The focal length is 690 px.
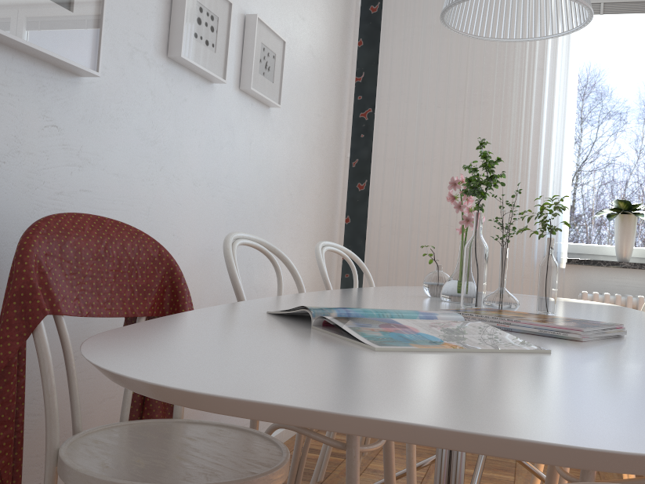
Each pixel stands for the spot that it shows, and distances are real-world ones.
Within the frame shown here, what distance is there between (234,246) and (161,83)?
1.82ft

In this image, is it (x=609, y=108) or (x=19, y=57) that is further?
(x=609, y=108)

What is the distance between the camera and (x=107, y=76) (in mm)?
1737

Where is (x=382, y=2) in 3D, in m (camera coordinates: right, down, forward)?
(0.33, -1.34, 3.89)

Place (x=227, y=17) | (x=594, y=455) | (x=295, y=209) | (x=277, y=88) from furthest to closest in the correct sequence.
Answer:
(x=295, y=209)
(x=277, y=88)
(x=227, y=17)
(x=594, y=455)

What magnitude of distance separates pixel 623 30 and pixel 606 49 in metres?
0.13

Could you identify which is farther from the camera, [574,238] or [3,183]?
[574,238]

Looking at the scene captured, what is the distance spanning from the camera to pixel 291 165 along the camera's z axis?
307cm

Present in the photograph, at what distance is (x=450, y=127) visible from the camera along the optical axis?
366cm

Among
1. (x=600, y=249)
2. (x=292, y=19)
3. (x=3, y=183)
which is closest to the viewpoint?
(x=3, y=183)

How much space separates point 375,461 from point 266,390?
258 cm

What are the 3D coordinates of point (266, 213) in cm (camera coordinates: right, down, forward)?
(-23, -12, 283)

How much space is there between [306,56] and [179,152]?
1246 mm

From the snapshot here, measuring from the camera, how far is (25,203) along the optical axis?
149 cm

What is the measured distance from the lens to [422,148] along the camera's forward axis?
371 cm

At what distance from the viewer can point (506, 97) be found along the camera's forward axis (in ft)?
11.7

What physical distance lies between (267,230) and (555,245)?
1.54m

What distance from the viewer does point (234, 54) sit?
2436 mm

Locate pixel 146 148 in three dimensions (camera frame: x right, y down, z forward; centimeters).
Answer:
(-49, -26, 193)

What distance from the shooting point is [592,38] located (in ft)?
12.4

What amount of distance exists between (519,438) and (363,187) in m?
3.43

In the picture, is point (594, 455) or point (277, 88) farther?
point (277, 88)

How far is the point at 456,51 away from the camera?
12.0 ft
